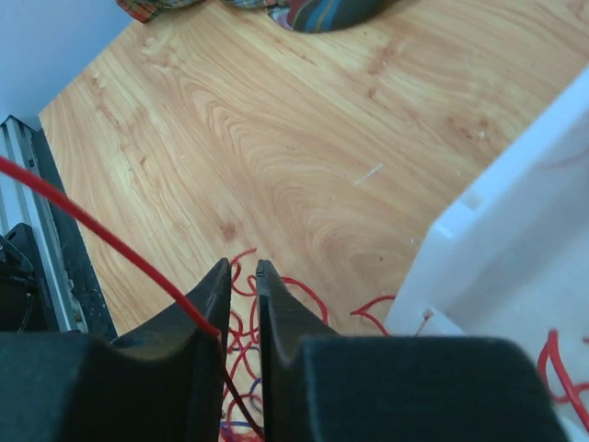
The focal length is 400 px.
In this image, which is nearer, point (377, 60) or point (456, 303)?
point (456, 303)

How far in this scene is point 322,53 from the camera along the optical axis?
0.32 metres

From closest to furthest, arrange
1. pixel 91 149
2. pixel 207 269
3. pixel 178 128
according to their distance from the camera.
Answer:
1. pixel 207 269
2. pixel 178 128
3. pixel 91 149

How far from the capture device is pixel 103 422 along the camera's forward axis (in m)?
0.04

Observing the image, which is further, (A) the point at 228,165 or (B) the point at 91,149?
(B) the point at 91,149

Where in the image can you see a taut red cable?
(100, 234)

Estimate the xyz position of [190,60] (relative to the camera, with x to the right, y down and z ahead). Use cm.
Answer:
(-10.4, -16.1, 38.7)

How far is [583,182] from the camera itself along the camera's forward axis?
210 mm

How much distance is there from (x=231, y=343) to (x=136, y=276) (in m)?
0.10

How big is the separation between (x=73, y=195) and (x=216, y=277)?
325 millimetres

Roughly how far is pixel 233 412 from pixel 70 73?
19.17 inches

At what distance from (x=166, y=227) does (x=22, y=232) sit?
6.90 inches

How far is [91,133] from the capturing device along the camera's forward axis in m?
0.41

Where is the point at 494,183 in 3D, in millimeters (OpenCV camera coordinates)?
(72, -14, 150)

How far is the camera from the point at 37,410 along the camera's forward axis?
0.095 feet

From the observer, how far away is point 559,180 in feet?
0.64

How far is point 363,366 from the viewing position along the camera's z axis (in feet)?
0.11

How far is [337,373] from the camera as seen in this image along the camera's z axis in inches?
1.29
